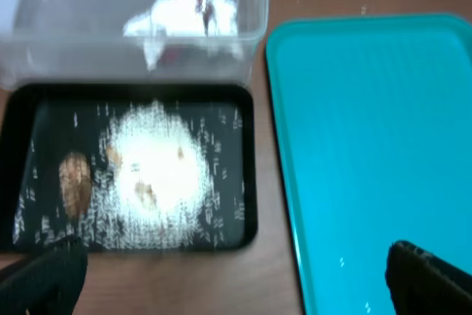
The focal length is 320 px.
fingertip distance (the black tray near (58, 116)):
14 inches
the teal tray near (408, 168) depth estimate:
15 inches
sideways offset of the teal tray near (408, 168) from fingertips:
Right by 8 inches
